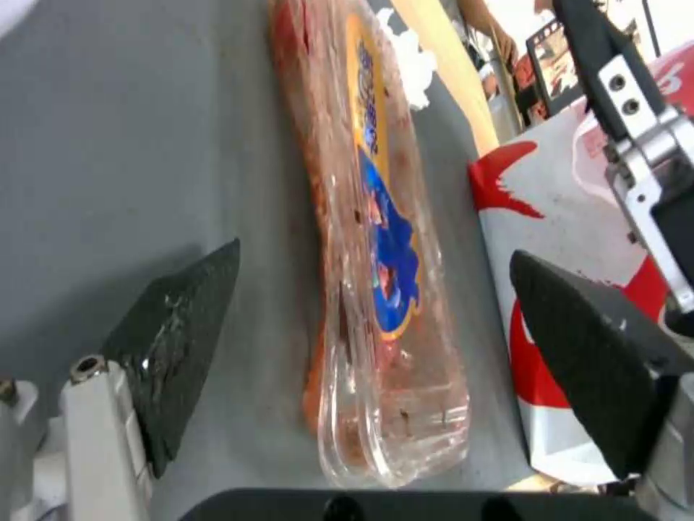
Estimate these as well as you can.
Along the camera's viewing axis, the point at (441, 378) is 6.1 inches out.
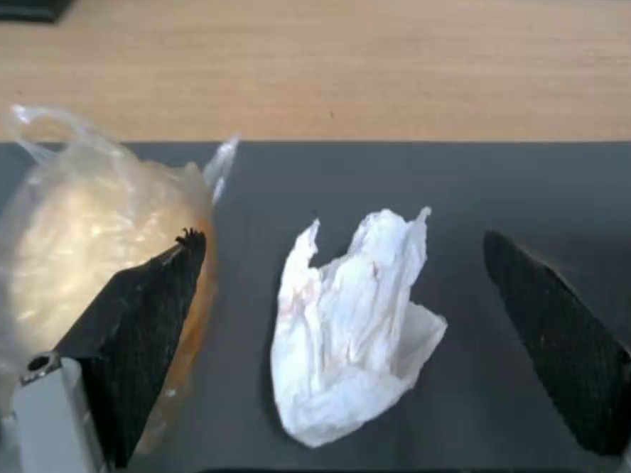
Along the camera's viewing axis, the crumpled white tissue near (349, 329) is 5.7 inches out.
